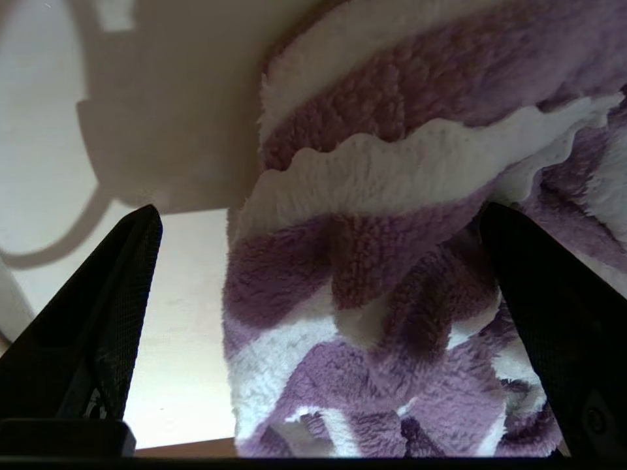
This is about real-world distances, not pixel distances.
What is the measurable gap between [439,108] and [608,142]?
0.173 feet

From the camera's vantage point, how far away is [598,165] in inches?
4.54

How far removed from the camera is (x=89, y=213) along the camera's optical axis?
150 mm

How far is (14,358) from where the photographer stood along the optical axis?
3.01 inches

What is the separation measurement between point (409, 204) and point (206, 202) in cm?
8.6

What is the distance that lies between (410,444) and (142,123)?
0.479ft

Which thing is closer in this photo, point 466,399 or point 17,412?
point 17,412

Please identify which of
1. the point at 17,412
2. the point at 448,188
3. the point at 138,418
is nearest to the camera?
the point at 17,412

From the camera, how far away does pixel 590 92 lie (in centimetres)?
9.7

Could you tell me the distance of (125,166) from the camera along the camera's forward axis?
0.143 m

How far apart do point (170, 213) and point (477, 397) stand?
0.121m

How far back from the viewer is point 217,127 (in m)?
0.139

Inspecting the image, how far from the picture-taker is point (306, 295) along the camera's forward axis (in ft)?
0.357

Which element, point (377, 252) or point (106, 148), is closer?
point (377, 252)

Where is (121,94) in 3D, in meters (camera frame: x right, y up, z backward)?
(-0.060, 0.044, -0.130)

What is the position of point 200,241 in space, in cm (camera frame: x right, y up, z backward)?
(-4.4, -0.3, -16.2)

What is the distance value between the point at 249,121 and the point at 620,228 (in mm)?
112

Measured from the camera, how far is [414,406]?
14.0cm

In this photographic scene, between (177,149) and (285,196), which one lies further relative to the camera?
(177,149)

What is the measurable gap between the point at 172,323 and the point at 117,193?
66mm

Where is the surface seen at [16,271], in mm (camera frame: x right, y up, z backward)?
(-118, -14, -160)

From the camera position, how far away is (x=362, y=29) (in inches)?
3.66

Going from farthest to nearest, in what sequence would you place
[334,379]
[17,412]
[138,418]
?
[138,418] > [334,379] > [17,412]
